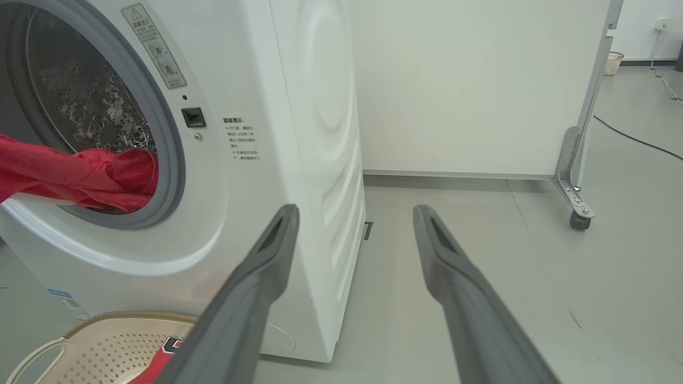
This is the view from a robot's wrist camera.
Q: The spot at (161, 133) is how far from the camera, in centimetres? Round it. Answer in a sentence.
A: The camera sees the spot at (161, 133) at a depth of 34 cm.
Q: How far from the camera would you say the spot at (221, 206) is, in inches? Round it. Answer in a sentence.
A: The distance between the lens and the spot at (221, 206) is 14 in.
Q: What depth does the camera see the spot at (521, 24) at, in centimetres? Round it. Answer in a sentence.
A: From the viewpoint of this photo, the spot at (521, 24) is 72 cm away.
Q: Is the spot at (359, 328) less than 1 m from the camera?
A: yep
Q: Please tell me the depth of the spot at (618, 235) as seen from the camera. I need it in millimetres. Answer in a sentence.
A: In camera coordinates, the spot at (618, 235) has a depth of 753 mm.
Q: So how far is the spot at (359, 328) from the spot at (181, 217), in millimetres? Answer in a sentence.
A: As the crow flies, the spot at (359, 328) to the spot at (181, 217) is 414 mm.
